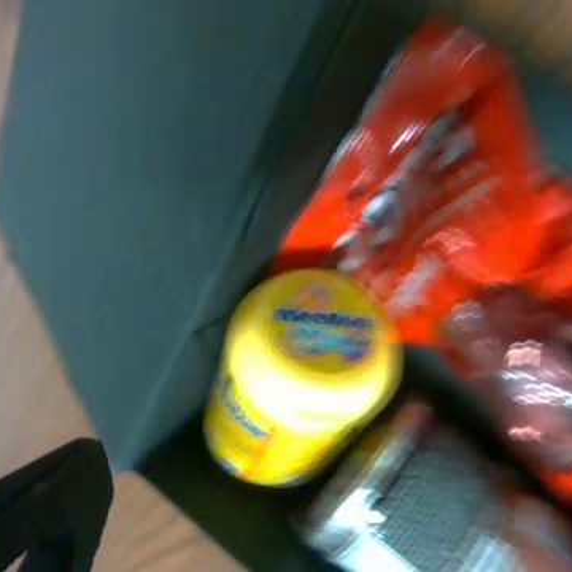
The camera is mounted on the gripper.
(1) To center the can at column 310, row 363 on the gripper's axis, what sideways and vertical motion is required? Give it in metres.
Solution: left by 0.009 metres, down by 0.026 metres
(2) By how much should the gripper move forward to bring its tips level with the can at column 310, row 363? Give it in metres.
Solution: 0.072 metres
